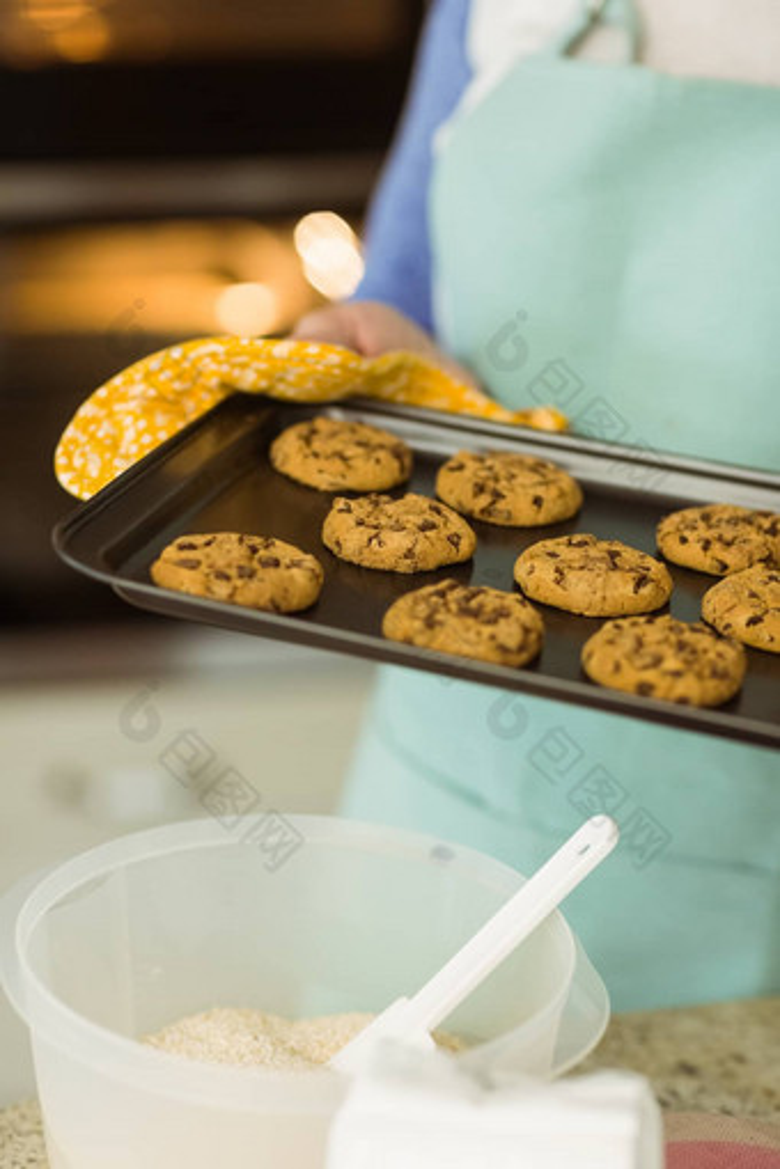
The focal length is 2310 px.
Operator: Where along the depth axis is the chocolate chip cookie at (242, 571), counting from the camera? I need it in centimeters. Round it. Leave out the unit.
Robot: 106
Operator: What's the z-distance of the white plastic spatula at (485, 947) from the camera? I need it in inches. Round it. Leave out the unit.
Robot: 35
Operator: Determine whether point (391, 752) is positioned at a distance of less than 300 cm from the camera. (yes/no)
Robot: yes
